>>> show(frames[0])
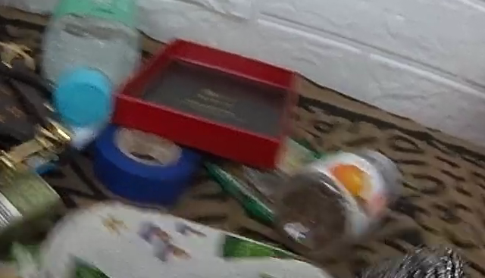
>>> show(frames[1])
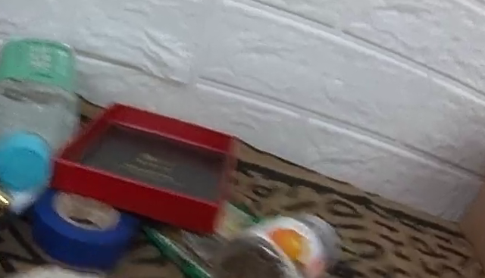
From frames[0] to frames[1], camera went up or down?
Up.
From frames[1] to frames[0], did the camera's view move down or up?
Down.
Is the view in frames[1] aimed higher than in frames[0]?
Yes.
